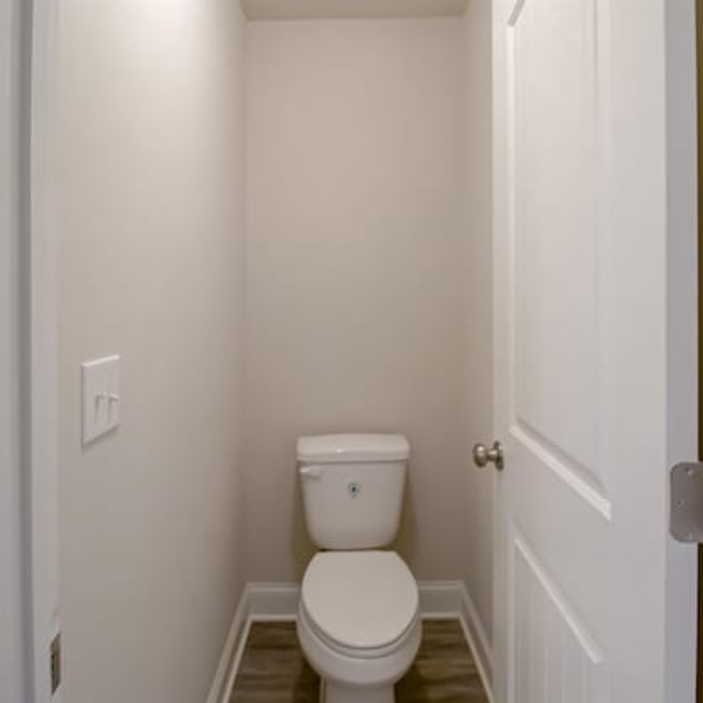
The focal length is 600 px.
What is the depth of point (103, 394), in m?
0.937
